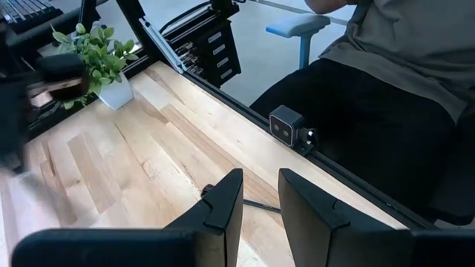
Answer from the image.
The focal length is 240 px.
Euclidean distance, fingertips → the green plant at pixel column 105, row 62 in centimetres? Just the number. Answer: 43.1
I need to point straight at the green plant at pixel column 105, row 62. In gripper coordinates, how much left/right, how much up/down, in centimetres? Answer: left by 25.2 and up by 3.3
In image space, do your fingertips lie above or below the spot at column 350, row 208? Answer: above
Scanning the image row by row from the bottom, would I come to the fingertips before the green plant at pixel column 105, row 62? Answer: yes
